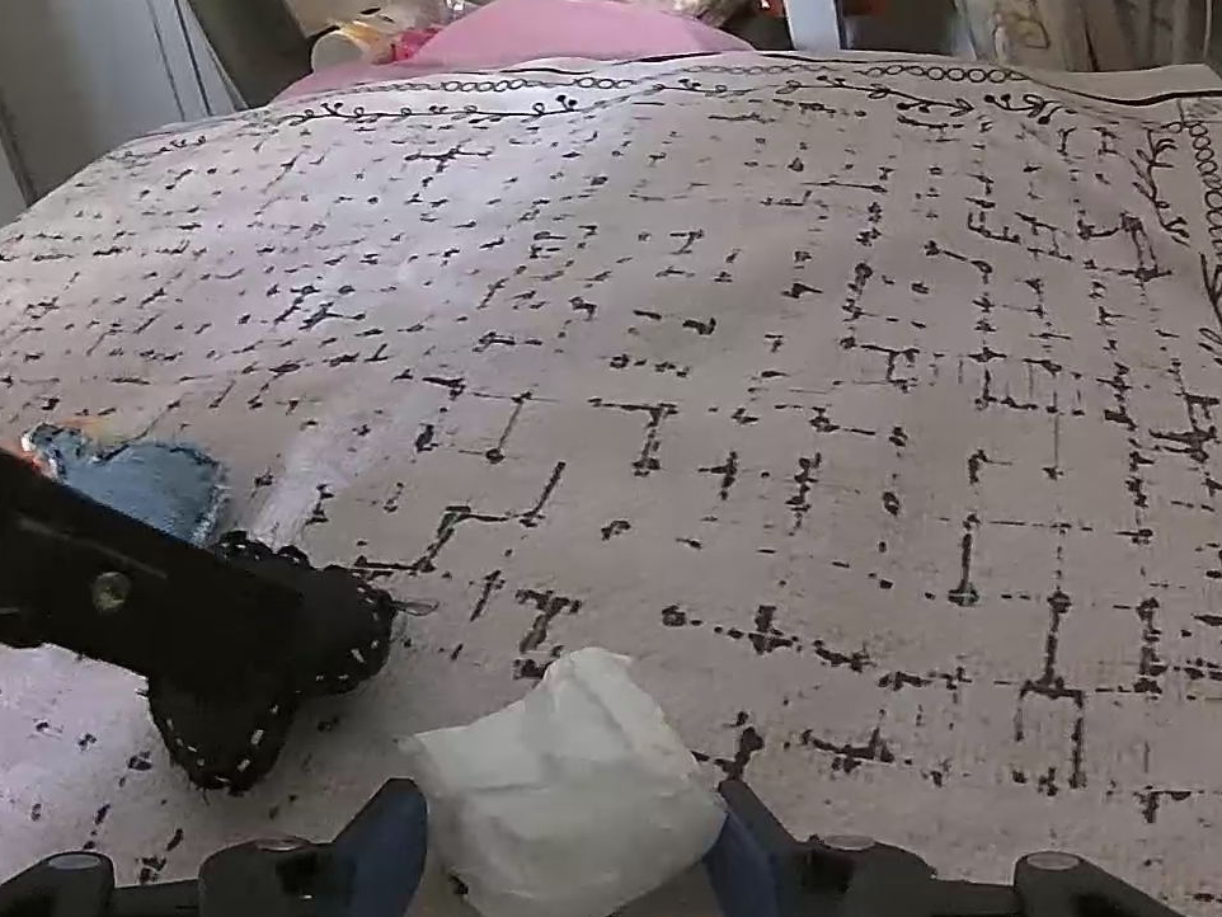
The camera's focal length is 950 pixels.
Is the white wad's width under 20 mm?
a) Yes b) No
b) No
The white wad is how far from the camera?
a) 89 mm b) 179 mm c) 254 mm d) 126 mm
d) 126 mm
